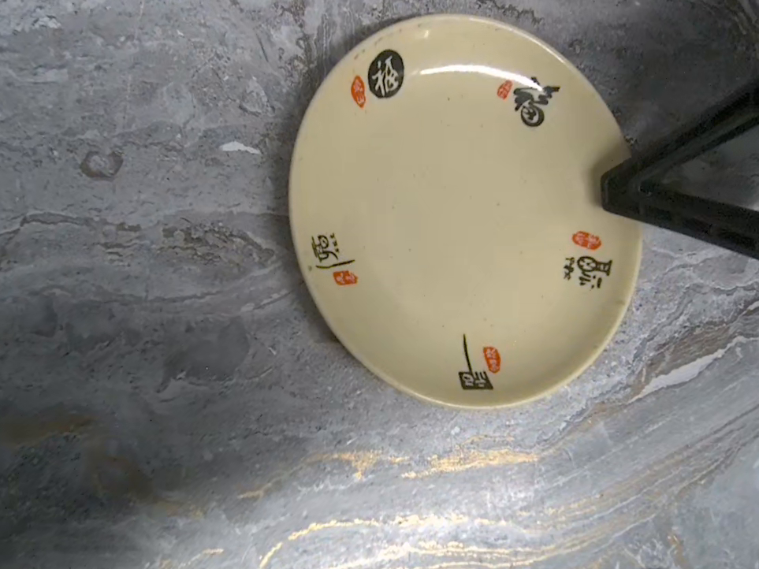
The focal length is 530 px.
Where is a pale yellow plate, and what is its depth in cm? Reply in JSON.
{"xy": [468, 260], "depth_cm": 23.0}
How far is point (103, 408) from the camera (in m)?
0.192
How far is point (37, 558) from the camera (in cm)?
18.3
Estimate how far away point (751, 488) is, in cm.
25.1
